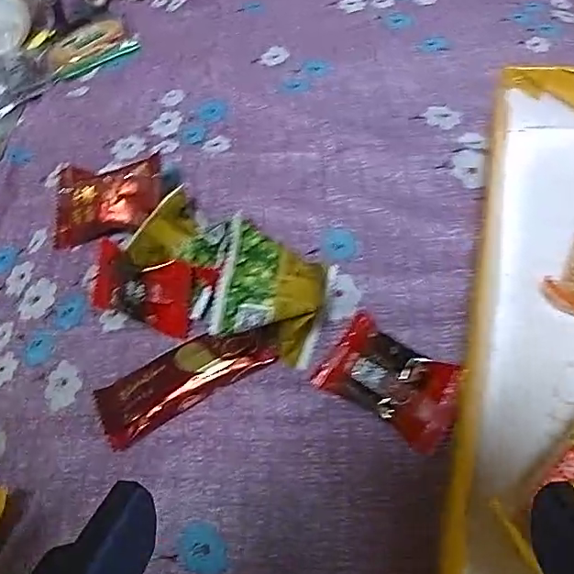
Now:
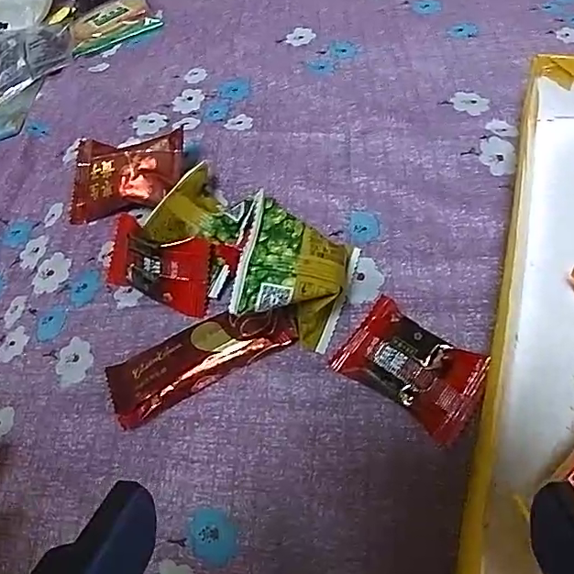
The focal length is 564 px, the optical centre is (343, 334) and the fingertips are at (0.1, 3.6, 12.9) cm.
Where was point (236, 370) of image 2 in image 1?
[221, 388]
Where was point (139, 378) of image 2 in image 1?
[127, 399]
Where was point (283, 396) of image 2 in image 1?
[267, 413]
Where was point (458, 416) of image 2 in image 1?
[438, 427]
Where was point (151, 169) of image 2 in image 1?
[132, 193]
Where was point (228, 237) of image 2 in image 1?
[208, 260]
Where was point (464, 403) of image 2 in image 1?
[442, 414]
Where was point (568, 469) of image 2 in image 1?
[546, 474]
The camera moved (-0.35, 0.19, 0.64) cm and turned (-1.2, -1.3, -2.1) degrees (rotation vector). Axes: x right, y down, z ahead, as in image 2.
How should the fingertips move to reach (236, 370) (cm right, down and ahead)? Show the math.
In image 1: (221, 388)
Lens distortion: small
Without the rotation = (221, 388) rotated by (1.2, 1.3, 2.1) degrees = (233, 372)
Parallax in x = 233 − 236 = -3 px, too small to triangulate
Depth ≈ 24.2 cm
Right of the camera = (x − centre x) × depth ÷ focal length = (236 − 343) × 24.2 ÷ 564 = -4.6 cm
Down from the camera = (y − centre y) × depth ÷ focal length = (370 − 334) × 24.2 ÷ 564 = 1.5 cm
Offset = (right, down, depth) − fingertips = (-4.6, 1.5, 24.2) − (0.1, 3.6, 12.9) = (-4.7, -2.1, 11.3) cm
Between the fingers? no
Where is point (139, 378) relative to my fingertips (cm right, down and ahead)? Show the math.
In image 1: (127, 399)
Lens distortion: too large to triangulate
Depth ≈ 23.8 cm
Right of the camera ≈ -9.0 cm
Down from the camera ≈ 1.9 cm
Offset = (right, down, depth) − fingertips = (-9.0, 1.9, 23.8) − (0.1, 3.6, 12.9) = (-9.1, -1.7, 10.9) cm
Between the fingers? no
